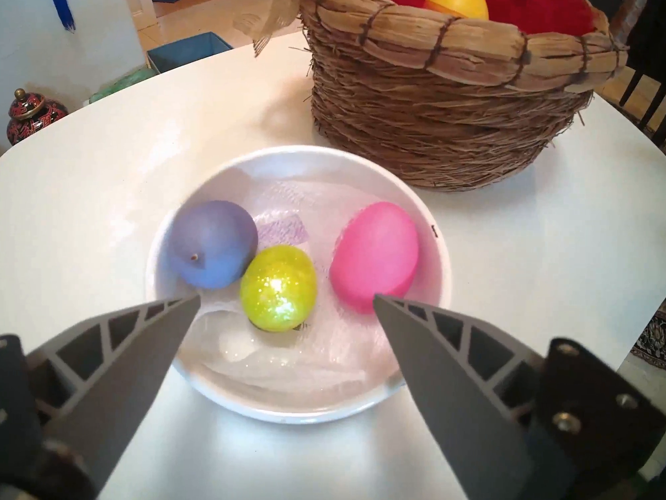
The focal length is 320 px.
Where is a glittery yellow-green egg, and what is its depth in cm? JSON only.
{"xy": [277, 287], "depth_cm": 13.6}
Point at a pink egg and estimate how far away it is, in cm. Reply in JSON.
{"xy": [375, 254], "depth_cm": 14.4}
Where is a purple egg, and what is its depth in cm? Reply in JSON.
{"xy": [213, 243], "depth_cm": 14.2}
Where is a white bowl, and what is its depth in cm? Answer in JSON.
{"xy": [299, 410], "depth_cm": 10.7}
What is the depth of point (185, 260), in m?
0.139
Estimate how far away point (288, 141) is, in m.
0.271
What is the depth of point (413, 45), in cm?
14.7
